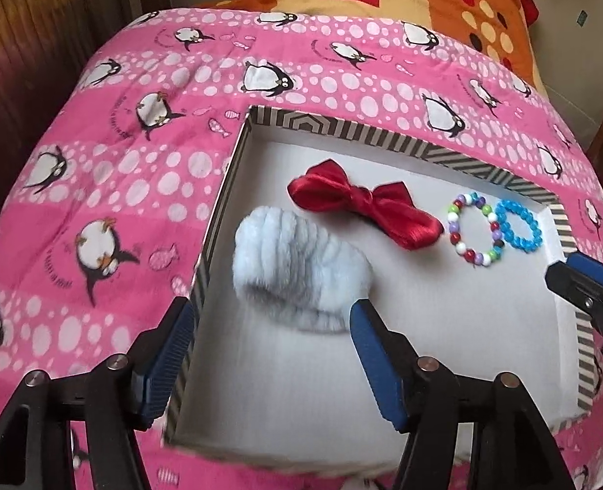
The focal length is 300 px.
which one closer to camera, the spot at pixel (428, 49) or the spot at pixel (100, 292)? The spot at pixel (100, 292)
which one closer to camera, the spot at pixel (98, 350) or the spot at pixel (87, 156)? The spot at pixel (98, 350)
which one closer to camera, the spot at pixel (475, 218) or the spot at pixel (259, 340)? The spot at pixel (259, 340)
How far away does the spot at pixel (153, 139) sit from the point where this was shot? Report lengths in millimeters. 218 millimetres
What's the distance between the spot at pixel (98, 350) and the spot at pixel (259, 340)? Report lengths in millimeters. 100 millimetres
